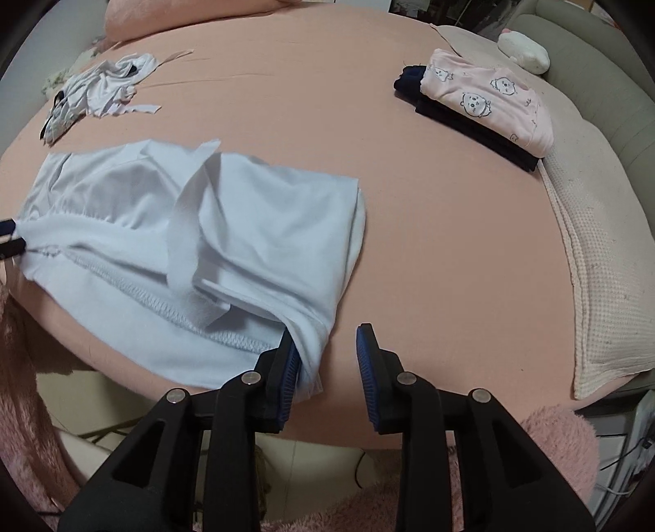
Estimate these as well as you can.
### Report the depth value at the spot at (x=307, y=389).
0.113 m

### Can you tell how far the spot at (x=482, y=162) is from the camera?
0.218 m

### Which one is deeper in the image, the spot at (x=163, y=374) or the spot at (x=420, y=270)?
The spot at (x=420, y=270)

